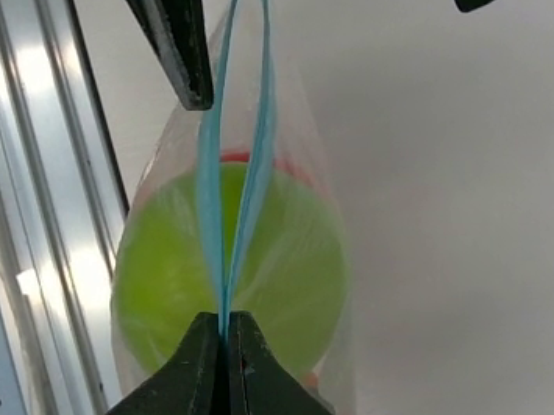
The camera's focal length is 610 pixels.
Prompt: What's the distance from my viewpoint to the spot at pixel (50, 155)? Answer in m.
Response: 0.370 m

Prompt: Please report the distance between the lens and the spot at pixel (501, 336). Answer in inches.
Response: 14.3 in

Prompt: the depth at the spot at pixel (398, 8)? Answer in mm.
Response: 391 mm

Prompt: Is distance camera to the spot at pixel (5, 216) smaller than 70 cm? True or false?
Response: true

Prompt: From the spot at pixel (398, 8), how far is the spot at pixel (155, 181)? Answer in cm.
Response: 25.2 cm

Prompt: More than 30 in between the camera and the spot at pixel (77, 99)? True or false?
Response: false

